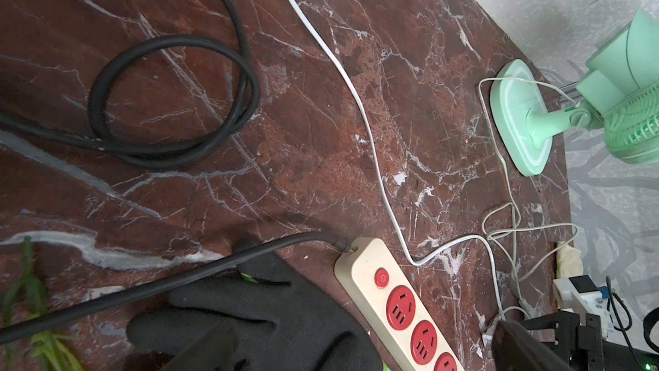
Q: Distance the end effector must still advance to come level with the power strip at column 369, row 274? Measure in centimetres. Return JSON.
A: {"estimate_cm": 11.7}
